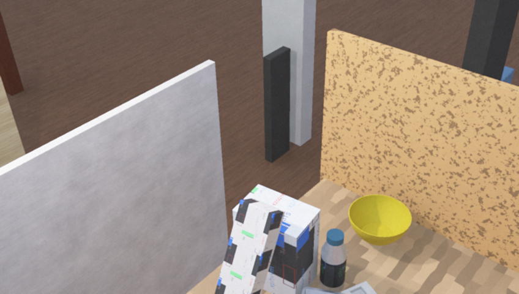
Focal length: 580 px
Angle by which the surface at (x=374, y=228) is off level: 0°
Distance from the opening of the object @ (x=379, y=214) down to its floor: 0.05m
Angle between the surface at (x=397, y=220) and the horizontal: 56°
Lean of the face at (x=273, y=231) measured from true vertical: 0°
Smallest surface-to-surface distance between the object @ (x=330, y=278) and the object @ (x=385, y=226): 0.07m
